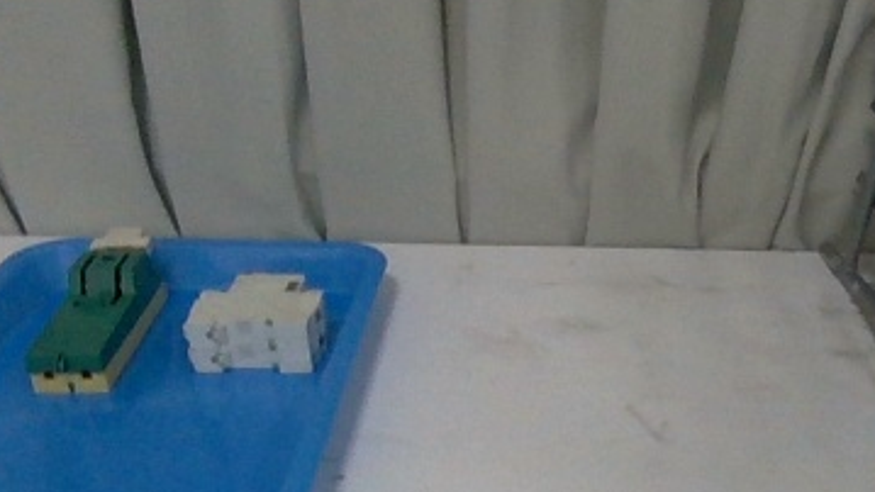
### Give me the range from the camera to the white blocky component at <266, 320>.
580 millimeters.

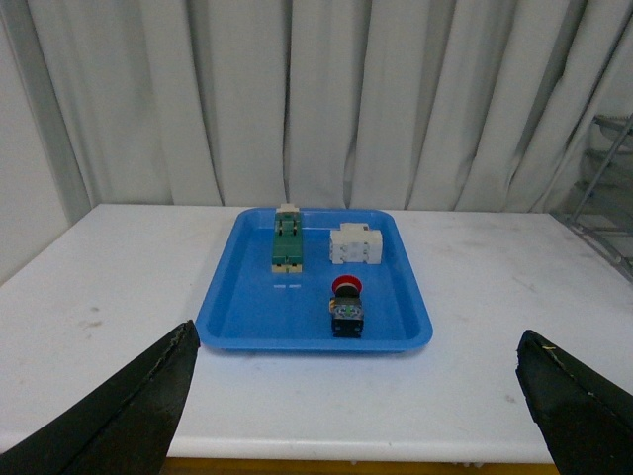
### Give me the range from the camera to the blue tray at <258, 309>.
500 millimeters.

